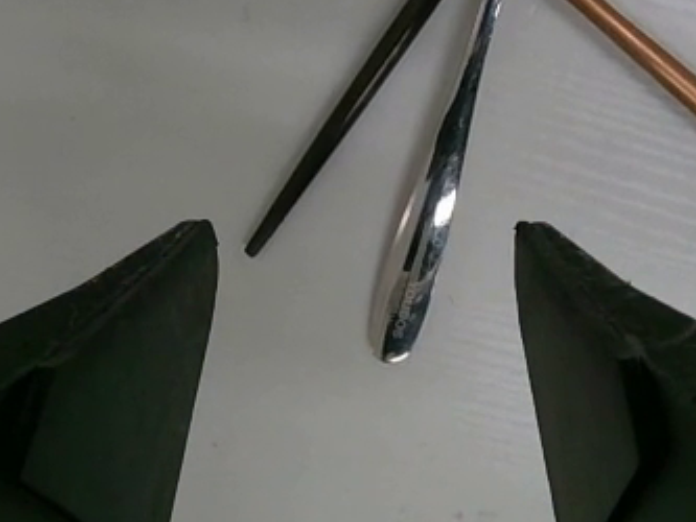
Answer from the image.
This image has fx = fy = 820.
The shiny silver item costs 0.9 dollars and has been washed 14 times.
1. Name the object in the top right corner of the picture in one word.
Rod
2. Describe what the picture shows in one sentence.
A thin black stick, a shiny metal utensil handle and a copper-coloured rod lie on a pale surface between two dark gripper fingers.
3. Along the approach direction, how far must the gripper still advance to reach the point at (383, 67) (mm)? Just the number.
74
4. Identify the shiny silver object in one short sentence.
It is the handle of a metal utensil.
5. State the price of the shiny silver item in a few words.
0.9 dollars
